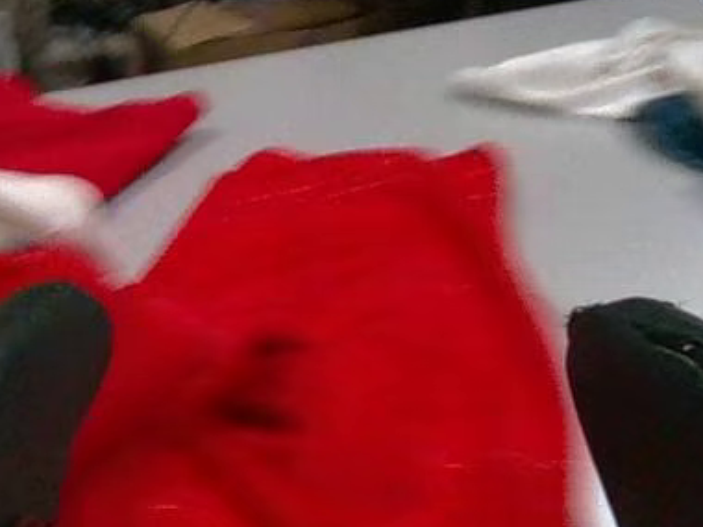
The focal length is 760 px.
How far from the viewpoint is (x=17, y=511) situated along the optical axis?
0.232 feet

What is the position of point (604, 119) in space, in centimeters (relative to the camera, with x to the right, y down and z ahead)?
(15.8, -9.1, 49.7)

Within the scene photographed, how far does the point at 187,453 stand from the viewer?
0.530ft

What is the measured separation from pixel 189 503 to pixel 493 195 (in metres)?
0.272

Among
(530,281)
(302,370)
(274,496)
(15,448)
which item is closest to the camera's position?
(15,448)

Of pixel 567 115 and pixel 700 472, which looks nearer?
pixel 700 472

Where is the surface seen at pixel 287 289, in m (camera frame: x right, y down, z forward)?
(-0.024, 0.010, 0.282)

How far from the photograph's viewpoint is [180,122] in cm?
45.0

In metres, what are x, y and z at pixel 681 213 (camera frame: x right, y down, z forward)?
(0.159, -0.024, 0.386)

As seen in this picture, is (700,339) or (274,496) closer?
(700,339)

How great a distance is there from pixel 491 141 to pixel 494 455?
275 millimetres

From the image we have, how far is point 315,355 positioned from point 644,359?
0.140 meters

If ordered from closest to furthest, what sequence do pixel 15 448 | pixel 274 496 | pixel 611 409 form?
pixel 15 448
pixel 611 409
pixel 274 496

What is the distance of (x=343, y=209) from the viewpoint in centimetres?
33.7

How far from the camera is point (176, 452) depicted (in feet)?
0.530

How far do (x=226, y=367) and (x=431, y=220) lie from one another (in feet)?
0.557

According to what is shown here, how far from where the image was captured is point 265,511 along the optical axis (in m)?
0.150

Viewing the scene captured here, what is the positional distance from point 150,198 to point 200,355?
240 millimetres

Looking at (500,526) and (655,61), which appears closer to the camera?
(500,526)

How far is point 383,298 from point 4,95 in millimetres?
303

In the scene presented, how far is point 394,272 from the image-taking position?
11.57 inches

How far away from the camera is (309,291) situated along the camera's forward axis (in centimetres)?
27.8

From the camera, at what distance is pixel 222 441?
16.7 cm
